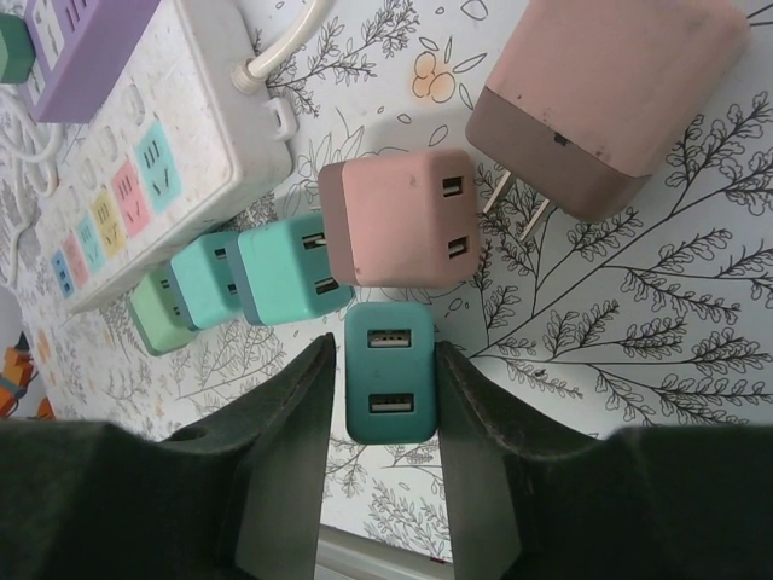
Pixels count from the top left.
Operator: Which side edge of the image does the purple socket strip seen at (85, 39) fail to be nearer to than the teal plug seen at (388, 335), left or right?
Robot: right
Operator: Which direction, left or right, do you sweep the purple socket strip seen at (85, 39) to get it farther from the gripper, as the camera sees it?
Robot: left
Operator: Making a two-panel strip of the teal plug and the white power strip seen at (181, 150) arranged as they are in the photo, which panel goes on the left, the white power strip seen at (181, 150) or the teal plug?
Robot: the white power strip
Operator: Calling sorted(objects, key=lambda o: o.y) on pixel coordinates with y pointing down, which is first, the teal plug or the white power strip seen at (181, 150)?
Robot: the white power strip
